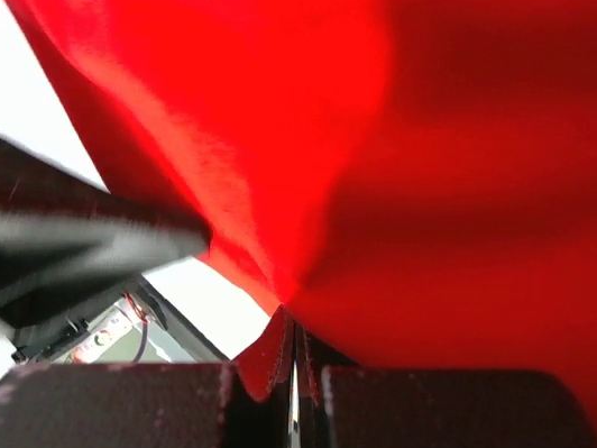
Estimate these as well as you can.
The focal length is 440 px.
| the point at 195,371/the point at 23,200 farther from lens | the point at 23,200 |
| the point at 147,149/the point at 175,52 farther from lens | the point at 147,149 |
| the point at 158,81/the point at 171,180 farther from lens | the point at 171,180 |
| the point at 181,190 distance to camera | 18cm |
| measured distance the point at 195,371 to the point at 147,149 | 16cm |
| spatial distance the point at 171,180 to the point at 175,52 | 6cm |
